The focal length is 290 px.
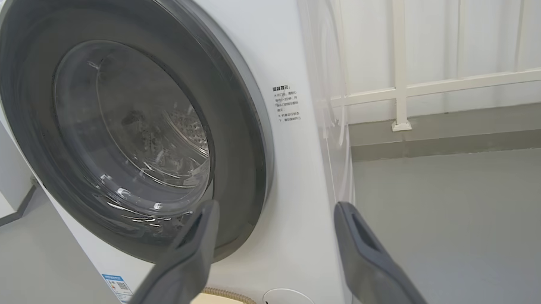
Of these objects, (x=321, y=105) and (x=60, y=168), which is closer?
(x=321, y=105)

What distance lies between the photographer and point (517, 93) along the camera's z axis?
1.03 metres

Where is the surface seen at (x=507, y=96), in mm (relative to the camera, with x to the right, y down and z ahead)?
(862, -201, 1043)

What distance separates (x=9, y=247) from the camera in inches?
44.87

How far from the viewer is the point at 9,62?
15.92 inches

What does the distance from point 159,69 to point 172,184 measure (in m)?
0.20

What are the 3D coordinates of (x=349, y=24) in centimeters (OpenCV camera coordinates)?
(26.9, -43.6, 100.3)

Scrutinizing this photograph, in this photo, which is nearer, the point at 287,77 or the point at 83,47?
the point at 287,77

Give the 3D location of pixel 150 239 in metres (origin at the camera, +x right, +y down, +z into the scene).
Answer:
(-0.205, 0.150, 0.487)

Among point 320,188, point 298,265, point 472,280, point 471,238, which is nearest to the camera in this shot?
point 320,188

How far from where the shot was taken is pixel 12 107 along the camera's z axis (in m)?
0.44

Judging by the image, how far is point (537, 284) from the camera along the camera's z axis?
53.1 centimetres

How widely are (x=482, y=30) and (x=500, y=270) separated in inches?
29.59

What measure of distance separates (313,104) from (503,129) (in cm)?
94.0

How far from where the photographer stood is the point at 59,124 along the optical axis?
480 millimetres

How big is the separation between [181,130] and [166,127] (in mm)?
29

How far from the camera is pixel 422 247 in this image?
68.5 centimetres

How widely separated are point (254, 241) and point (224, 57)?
0.965ft

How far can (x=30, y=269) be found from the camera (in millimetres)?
953

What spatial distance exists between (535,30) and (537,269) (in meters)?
0.76

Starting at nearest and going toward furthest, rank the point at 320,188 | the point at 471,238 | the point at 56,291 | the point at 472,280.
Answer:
the point at 320,188 < the point at 472,280 < the point at 471,238 < the point at 56,291

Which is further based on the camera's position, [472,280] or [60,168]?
[472,280]

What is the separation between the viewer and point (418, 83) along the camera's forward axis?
103.3cm
